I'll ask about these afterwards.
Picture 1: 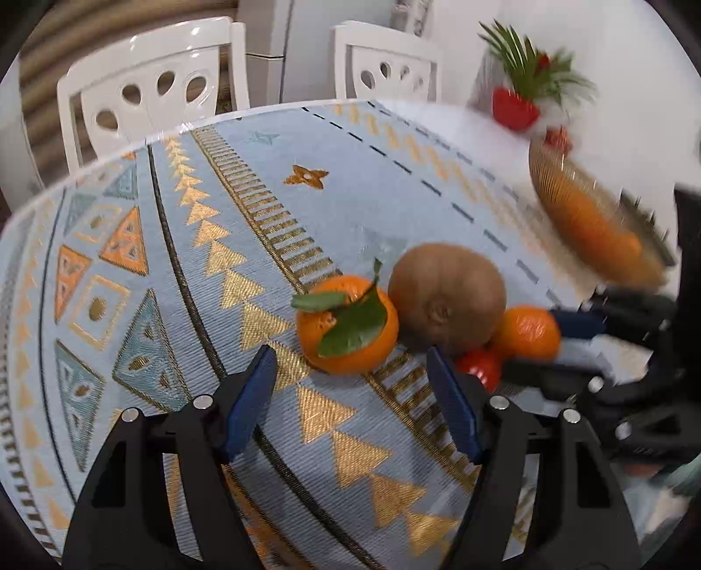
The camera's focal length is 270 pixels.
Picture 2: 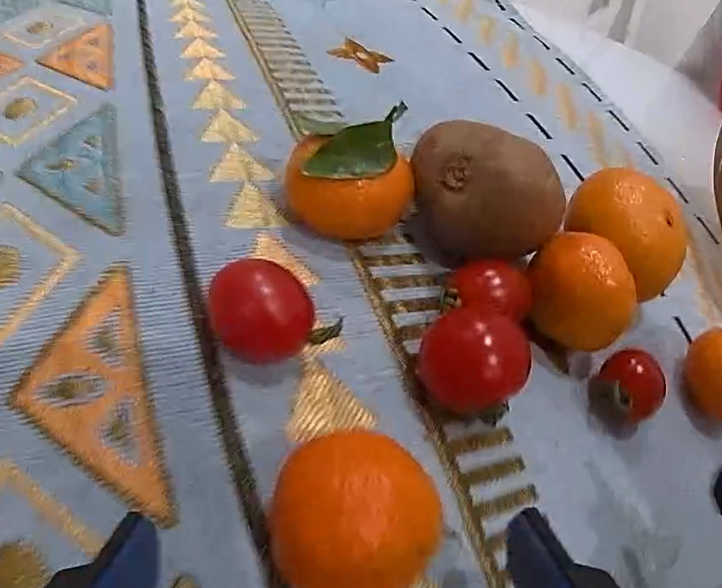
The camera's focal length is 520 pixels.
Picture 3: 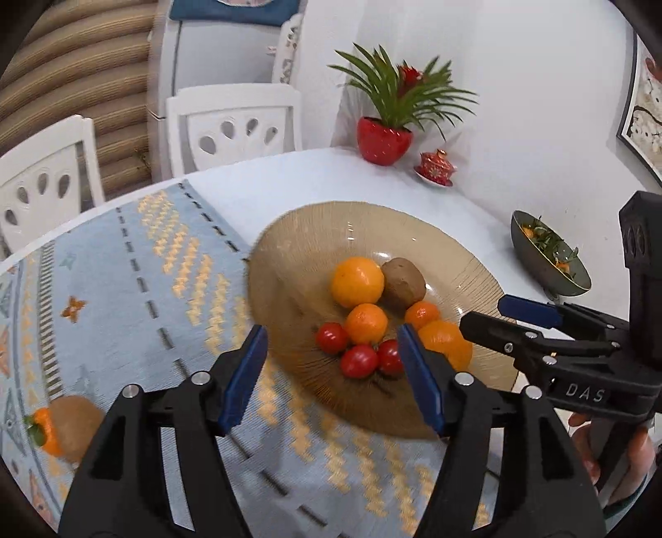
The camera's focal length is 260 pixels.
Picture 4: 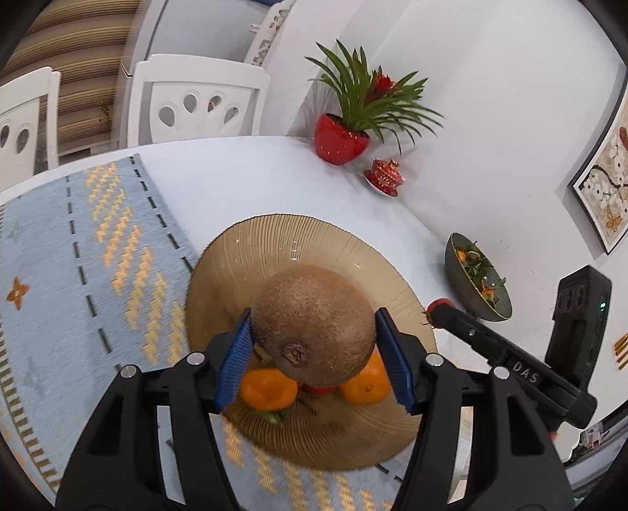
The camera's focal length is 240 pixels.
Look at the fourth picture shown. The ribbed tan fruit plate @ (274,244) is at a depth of 27.4 cm.
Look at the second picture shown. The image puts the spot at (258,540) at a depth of 12.1 cm.
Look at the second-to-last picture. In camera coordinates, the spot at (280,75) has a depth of 66.4 cm.
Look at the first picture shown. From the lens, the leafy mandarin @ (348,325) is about 10.0 cm away.
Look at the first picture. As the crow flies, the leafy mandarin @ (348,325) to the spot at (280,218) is 11.6 cm.
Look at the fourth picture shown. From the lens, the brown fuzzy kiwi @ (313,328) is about 9.0 cm away.
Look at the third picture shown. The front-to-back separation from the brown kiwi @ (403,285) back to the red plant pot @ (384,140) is 32.6 cm.
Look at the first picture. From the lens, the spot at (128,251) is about 14.4 cm away.
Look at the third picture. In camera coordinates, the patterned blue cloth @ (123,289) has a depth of 22.1 cm.
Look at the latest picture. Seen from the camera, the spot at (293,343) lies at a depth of 9.1 cm.
